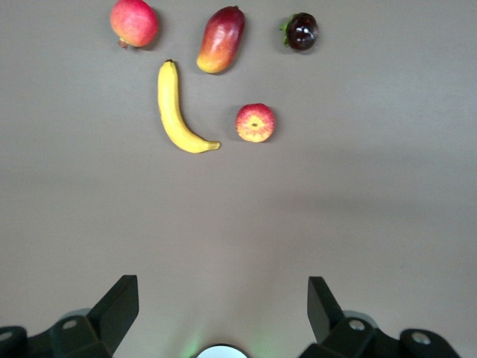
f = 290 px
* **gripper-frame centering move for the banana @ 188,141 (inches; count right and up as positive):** (-4, 4)
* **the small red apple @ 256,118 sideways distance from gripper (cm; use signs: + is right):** 4
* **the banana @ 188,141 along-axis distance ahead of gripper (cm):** 42
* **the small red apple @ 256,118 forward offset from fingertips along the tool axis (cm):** 37
